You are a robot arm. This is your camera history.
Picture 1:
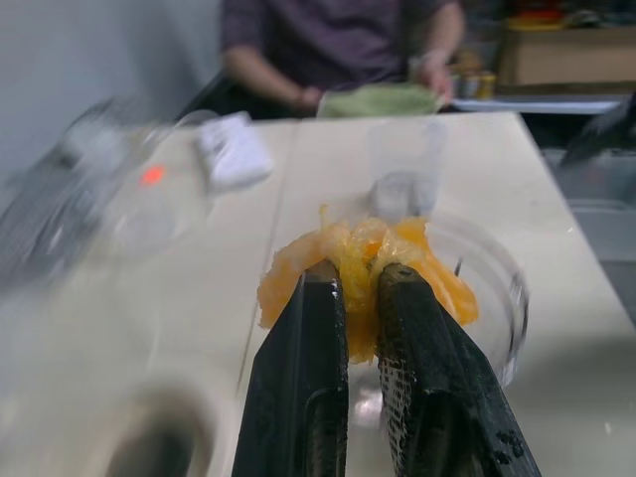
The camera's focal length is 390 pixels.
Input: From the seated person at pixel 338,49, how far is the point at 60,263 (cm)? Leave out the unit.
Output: 72.7
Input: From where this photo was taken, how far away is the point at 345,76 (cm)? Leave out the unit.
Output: 93.1
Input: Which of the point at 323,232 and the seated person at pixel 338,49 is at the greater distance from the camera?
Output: seated person at pixel 338,49
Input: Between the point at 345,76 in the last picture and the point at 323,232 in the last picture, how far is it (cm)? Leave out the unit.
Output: 91.9
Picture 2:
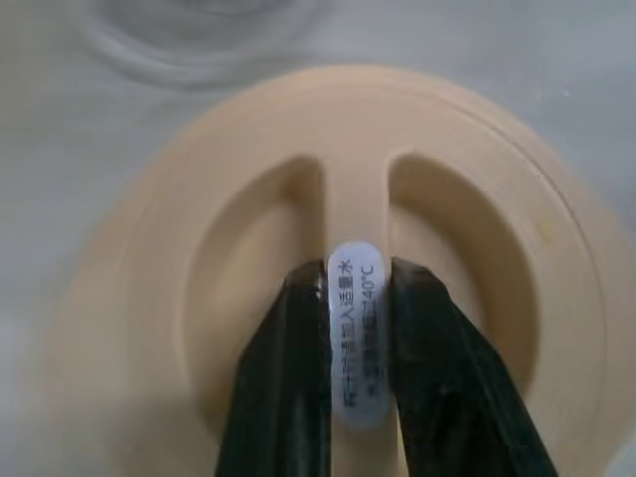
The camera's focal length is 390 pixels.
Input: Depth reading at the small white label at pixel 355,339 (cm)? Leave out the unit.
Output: 8.1
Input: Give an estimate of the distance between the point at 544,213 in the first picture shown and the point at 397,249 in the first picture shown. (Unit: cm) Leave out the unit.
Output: 46.9
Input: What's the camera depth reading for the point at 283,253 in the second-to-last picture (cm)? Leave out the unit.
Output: 11.1
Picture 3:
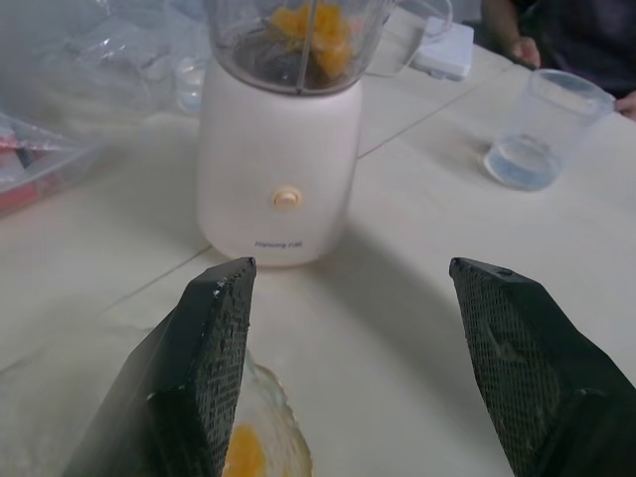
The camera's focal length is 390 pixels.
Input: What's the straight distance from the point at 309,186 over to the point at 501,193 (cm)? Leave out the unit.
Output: 28.8
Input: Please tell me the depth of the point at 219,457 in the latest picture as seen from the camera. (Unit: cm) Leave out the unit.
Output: 7.0
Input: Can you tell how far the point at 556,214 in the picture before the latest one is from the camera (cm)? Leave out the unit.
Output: 10.0
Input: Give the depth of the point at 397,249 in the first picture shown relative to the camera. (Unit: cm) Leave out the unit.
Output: 9.8
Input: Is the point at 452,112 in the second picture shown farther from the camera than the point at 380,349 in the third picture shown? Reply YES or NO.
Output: NO
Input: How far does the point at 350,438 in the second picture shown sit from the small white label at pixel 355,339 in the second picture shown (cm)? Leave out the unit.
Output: 2.0
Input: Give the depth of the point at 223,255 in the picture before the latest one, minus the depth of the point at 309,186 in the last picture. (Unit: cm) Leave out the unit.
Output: -17.7
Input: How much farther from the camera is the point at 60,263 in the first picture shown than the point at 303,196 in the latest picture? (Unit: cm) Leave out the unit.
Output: 19.6
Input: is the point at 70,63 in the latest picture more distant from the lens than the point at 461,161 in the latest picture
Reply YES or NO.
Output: NO
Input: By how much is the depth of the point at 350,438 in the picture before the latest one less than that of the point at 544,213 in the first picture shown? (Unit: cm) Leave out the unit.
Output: 40.6
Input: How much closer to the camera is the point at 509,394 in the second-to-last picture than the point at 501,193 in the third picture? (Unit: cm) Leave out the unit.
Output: 40.2
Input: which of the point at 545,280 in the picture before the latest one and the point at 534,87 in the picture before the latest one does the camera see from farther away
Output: point at 534,87 in the picture before the latest one
